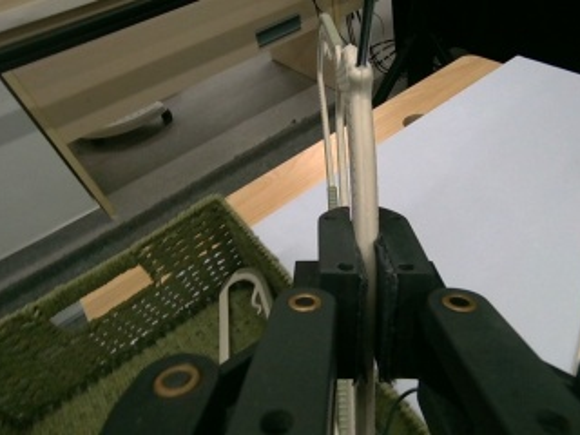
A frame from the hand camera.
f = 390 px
basket position in the image: column 160, row 263
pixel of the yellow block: Yellow block not visible
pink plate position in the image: No pink plate in this image
